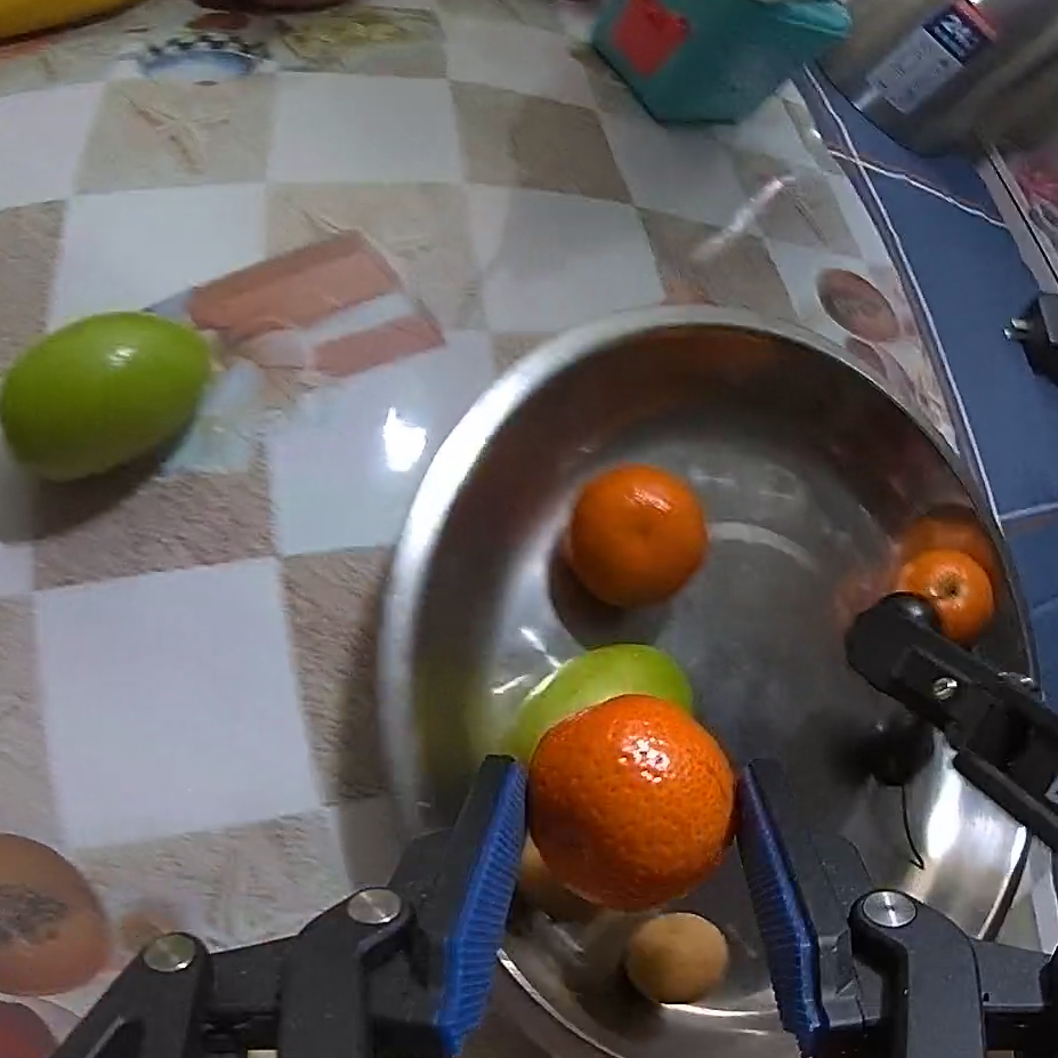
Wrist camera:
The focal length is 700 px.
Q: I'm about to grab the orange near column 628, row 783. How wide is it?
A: 35 millimeters
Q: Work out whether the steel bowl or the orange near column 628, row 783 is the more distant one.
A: the steel bowl
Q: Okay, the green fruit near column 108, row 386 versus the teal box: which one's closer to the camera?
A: the green fruit
